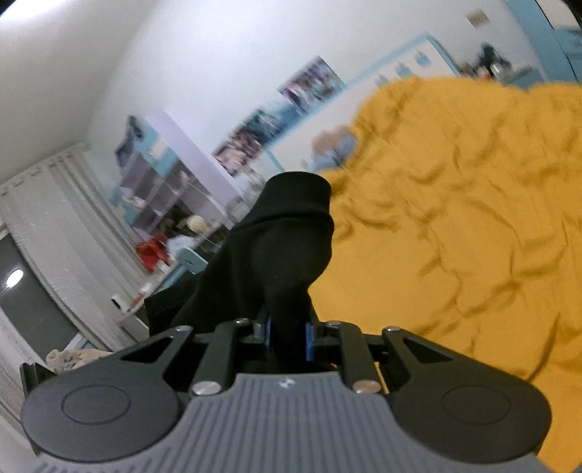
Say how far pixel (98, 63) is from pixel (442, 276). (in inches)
121.2 inches
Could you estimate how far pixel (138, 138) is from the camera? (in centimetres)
218.1 centimetres
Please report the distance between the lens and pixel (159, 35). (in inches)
67.9 inches
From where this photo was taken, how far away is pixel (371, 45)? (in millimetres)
1465 millimetres
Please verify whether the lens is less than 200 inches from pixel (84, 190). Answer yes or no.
yes
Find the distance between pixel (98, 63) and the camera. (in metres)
1.701 metres
